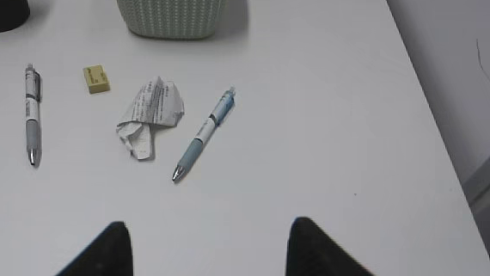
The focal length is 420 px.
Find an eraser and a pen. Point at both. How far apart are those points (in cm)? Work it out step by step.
Eraser: at (95, 76), depth ≈ 47.2 cm
Pen: at (225, 104), depth ≈ 46.4 cm
Offset in the image plane ≈ 14.8 cm
Depth offset = 47.2 - 46.4 = 0.8 cm
Distance = √(offset in the image plane² + depth offset²) = √(14.8² + 0.8²) = 14.8 cm
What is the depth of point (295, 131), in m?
0.459
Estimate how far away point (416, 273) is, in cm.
36.8
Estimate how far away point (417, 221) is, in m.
0.401
